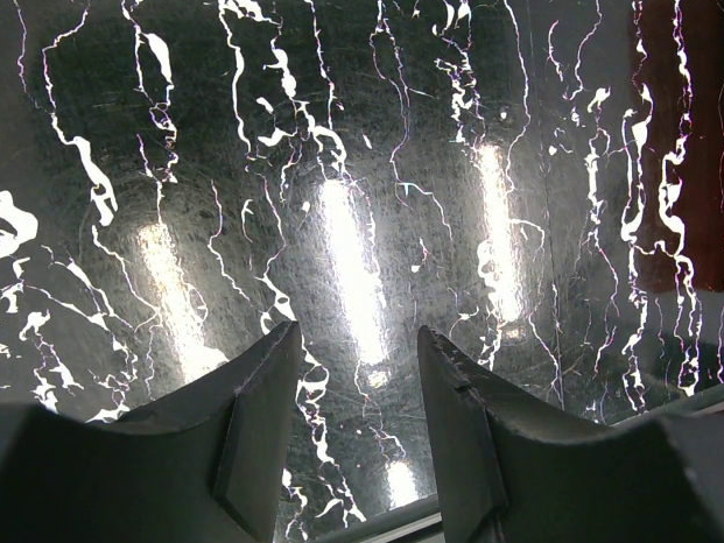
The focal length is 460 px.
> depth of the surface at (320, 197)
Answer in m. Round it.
around 0.30 metres
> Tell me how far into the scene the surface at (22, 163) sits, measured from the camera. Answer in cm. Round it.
around 26 centimetres
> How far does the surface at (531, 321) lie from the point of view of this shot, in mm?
around 366 millimetres
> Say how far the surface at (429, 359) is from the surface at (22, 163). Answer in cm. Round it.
around 26 centimetres
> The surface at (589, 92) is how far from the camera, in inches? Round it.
around 13 inches
